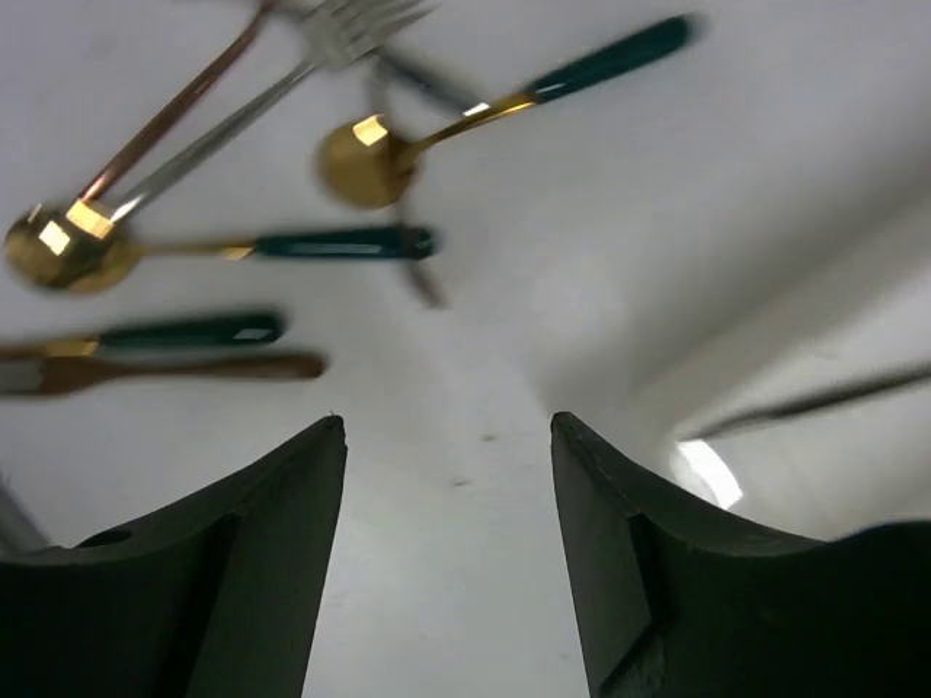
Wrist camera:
Suppose the copper-coloured handle at x=153, y=131 gets packed so it sits right over the teal-handled gold spoon at x=367, y=163. In the photo, does the copper-coloured handle at x=153, y=131 move left or right? -> right
Which should a helper touch first if told to work through the objects from right to left in this photo, the silver fork at x=346, y=29 or the copper-coloured handle at x=153, y=131? -> the silver fork
